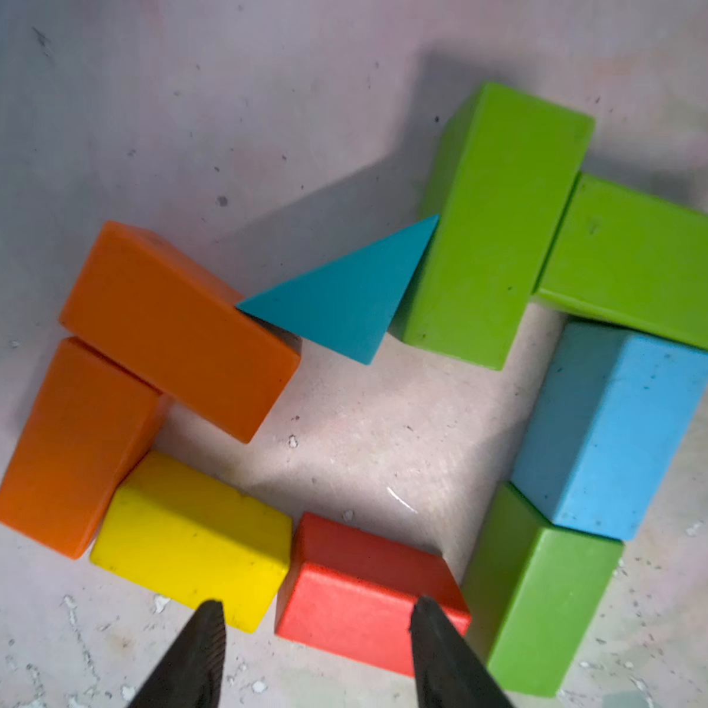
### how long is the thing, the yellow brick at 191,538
The estimate for the length of the yellow brick at 191,538 is 58 mm.

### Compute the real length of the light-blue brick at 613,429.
Judging from the image, the light-blue brick at 613,429 is about 58 mm long.

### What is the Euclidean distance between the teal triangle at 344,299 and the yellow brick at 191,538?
The teal triangle at 344,299 and the yellow brick at 191,538 sit about 82 mm from each other.

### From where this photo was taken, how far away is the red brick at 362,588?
The estimated depth of the red brick at 362,588 from the camera is 129 mm.

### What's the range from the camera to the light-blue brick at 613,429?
From the look of it, the light-blue brick at 613,429 is 115 mm from the camera.

